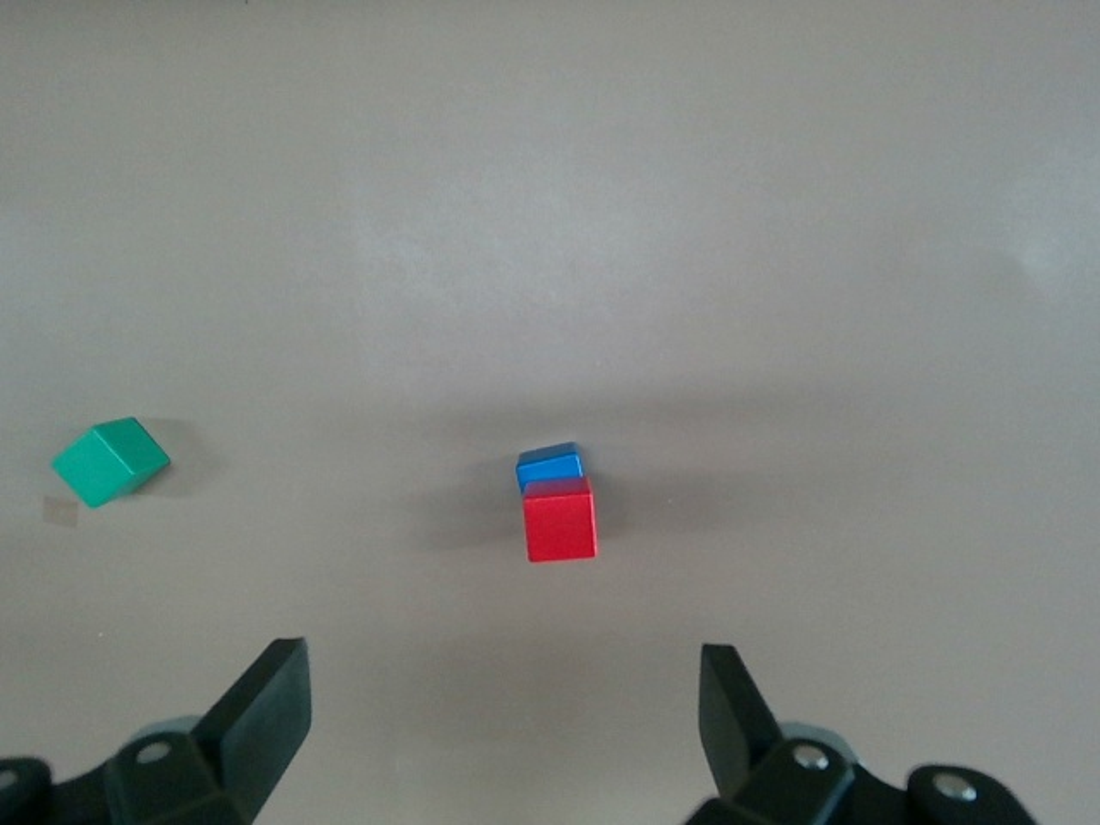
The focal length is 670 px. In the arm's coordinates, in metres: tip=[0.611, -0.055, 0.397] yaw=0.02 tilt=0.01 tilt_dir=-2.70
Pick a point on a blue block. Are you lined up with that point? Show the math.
Blue block: pixel (550, 466)
Going straight down, the gripper lands at: (542, 429)
Error right in the picture ≈ 0.007 m
Error up in the picture ≈ -0.023 m
Picture right, in the arm's axes = (cos(yaw), sin(yaw)) = (cos(0.02), sin(0.02)) = (1.000, 0.020)
Picture up, in the arm's axes = (-sin(yaw), cos(yaw)) = (-0.020, 1.000)
Move = error right · picture right + error up · picture up = 0.007 · (1.000, 0.020) + (-0.023) · (-0.020, 1.000) = (0.007, -0.023) m
Target = tip + move = (0.611, -0.055) + (0.007, -0.023) = (0.618, -0.078) m
Distance to move = √(0.007² + (-0.023)²) = 0.024 m
Lined up (within 0.02 m)? 0.024 ≥ 0.02, so no
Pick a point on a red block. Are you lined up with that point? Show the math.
Red block: pixel (557, 521)
Going straight down, the gripper lands at: (542, 429)
Error right in the picture ≈ 0.012 m
Error up in the picture ≈ -0.052 m
Picture right, in the arm's axes = (cos(yaw), sin(yaw)) = (cos(0.02), sin(0.02)) = (1.000, 0.020)
Picture up, in the arm's axes = (-sin(yaw), cos(yaw)) = (-0.020, 1.000)
Move = error right · picture right + error up · picture up = 0.012 · (1.000, 0.020) + (-0.052) · (-0.020, 1.000) = (0.013, -0.052) m
Target = tip + move = (0.611, -0.055) + (0.013, -0.052) = (0.624, -0.107) m
Distance to move = √(0.013² + (-0.052)²) = 0.054 m
Lined up (within 0.02 m)? 0.054 ≥ 0.02, so no
